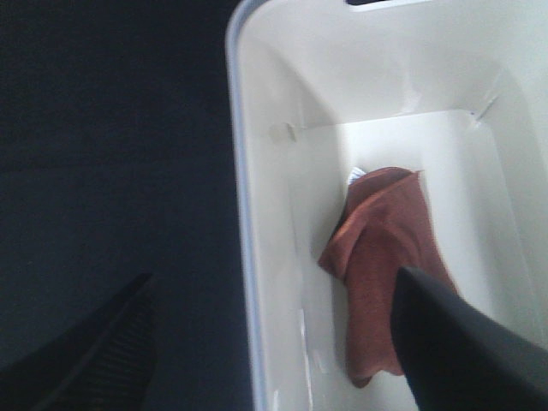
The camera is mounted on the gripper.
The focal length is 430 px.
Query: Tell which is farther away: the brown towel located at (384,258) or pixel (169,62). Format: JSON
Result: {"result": "pixel (169,62)"}
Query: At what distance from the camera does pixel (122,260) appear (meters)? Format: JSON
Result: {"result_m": 0.461}
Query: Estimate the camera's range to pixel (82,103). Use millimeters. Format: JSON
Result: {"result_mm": 518}
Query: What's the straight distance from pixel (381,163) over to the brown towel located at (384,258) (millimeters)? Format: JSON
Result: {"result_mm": 110}
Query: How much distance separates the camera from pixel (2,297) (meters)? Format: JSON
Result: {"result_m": 0.465}
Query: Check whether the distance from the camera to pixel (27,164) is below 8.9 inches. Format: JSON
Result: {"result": false}
